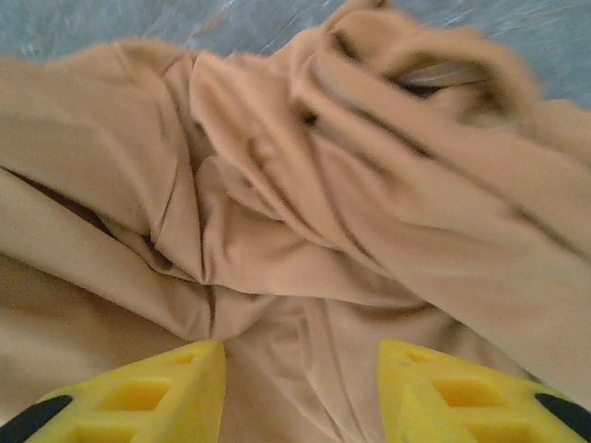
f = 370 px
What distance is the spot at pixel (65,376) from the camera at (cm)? 14.4 centimetres
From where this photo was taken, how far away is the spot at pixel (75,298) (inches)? 6.0 inches
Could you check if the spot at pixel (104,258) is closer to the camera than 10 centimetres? No
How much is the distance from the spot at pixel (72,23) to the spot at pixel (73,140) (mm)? 235 millimetres
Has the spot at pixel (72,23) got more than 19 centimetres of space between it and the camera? Yes
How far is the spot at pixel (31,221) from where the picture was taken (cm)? 13.2 centimetres
